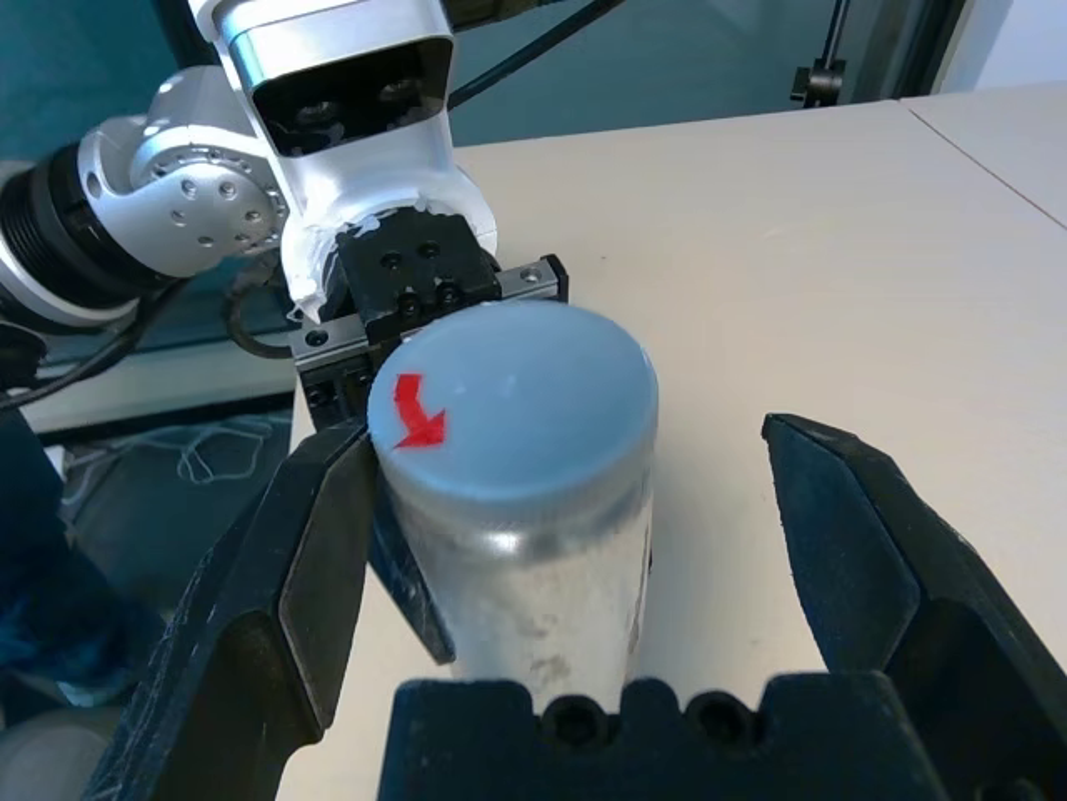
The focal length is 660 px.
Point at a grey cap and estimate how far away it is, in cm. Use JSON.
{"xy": [542, 387], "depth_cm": 11.7}
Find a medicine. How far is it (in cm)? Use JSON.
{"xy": [512, 413], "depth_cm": 11.3}
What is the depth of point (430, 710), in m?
0.061
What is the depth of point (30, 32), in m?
1.014
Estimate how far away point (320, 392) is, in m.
0.164
